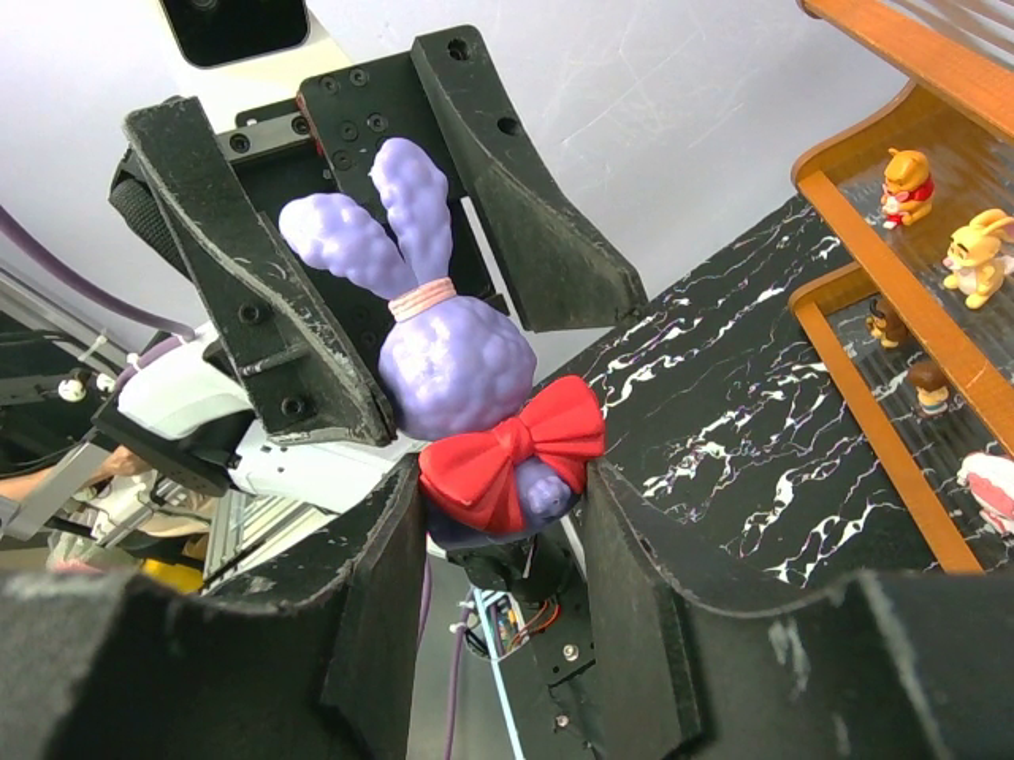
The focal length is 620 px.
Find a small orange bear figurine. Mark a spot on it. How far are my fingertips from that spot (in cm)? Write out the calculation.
Where the fingertips would meet: pixel (505, 467), depth ≈ 14.9 cm
Small orange bear figurine: pixel (907, 197), depth ≈ 40.6 cm
Ahead = object depth − fingertip depth = 40.6 − 14.9 = 25.7 cm
Right of the fingertips ≈ 26.2 cm
Down from the fingertips ≈ -14.5 cm
Straight-line distance = √(ahead² + right² + down²) = √(25.7² + 26.2² + (-14.5)²) = 39.5 cm
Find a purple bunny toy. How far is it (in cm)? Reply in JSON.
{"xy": [455, 360], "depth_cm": 12.6}
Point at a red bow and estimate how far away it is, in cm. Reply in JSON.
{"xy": [466, 467], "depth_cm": 12.6}
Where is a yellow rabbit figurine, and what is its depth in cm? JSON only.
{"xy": [976, 265], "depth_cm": 34.2}
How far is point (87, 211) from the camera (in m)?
0.615
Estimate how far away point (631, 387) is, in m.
0.698
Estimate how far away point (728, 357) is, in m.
0.645
